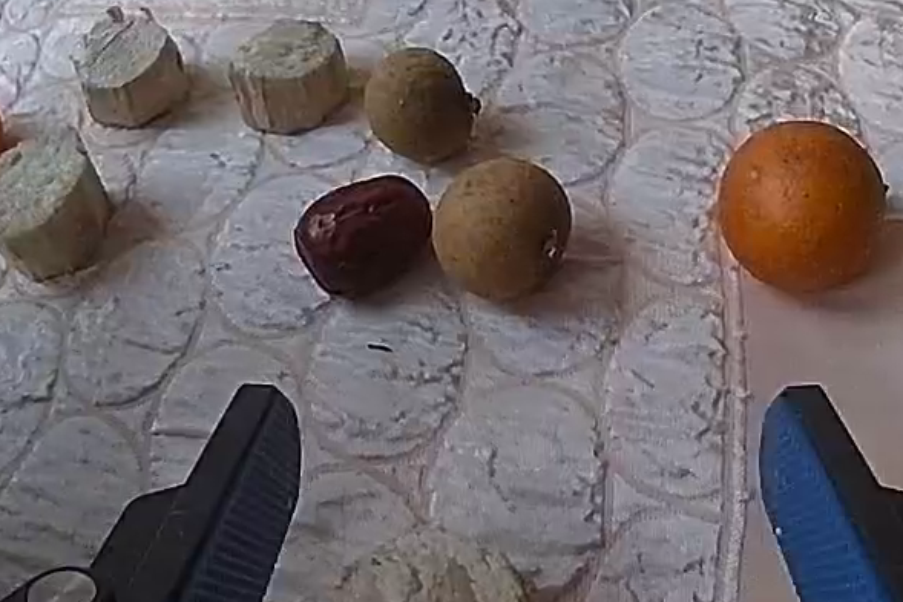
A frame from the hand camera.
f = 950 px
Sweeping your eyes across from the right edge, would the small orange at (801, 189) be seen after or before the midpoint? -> before
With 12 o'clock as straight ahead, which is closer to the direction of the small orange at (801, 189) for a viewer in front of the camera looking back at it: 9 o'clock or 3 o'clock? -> 9 o'clock
